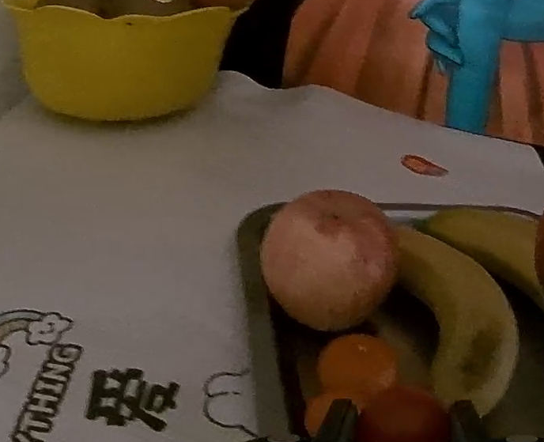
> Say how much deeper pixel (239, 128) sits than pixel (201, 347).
22.8 centimetres
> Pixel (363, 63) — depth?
80.4 centimetres
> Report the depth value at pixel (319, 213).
25.8 centimetres
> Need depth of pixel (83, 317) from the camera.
26.4 centimetres
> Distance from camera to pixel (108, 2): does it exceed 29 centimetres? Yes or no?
yes
